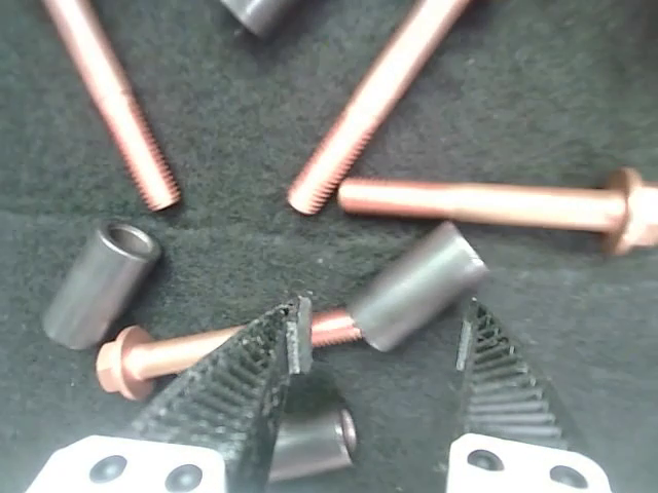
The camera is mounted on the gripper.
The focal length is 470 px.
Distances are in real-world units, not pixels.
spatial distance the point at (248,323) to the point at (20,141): 8.5 cm
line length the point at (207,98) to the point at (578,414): 13.6 cm
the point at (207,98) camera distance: 12.5 cm
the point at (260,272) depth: 13.2 cm
